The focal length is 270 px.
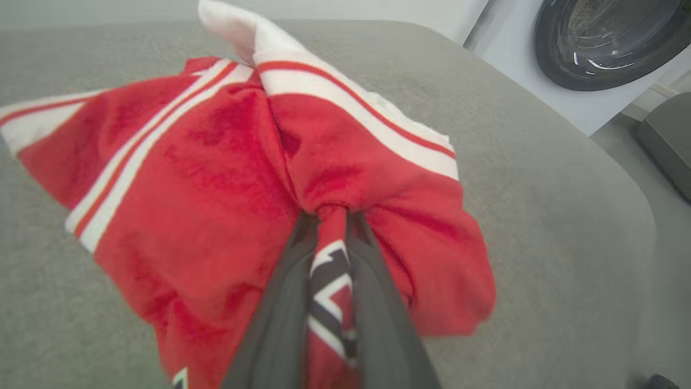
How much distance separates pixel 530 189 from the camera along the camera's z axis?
0.233 meters

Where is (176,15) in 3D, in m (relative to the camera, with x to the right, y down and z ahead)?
(-0.264, -0.269, 0.403)

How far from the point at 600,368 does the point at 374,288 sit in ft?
0.664

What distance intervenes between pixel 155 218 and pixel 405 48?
376 millimetres

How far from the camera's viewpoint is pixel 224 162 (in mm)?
94

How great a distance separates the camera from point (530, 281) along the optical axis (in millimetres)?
174

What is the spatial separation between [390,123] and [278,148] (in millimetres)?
50

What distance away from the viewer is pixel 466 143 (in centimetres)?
24.1

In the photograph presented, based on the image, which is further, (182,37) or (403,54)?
(403,54)

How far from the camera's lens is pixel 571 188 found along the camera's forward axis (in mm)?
261

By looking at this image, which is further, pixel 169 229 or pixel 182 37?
pixel 182 37

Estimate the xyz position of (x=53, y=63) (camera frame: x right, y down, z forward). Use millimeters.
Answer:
(-213, -90, 180)

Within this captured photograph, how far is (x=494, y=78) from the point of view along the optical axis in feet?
1.292

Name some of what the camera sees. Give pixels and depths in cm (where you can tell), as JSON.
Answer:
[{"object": "garment", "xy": [227, 162], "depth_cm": 9.4}, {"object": "washing machine door", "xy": [599, 37]}]

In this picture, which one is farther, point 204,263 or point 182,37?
point 182,37

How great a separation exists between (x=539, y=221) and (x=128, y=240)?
265mm

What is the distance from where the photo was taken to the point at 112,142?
96 millimetres

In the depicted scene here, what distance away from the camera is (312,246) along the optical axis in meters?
0.080
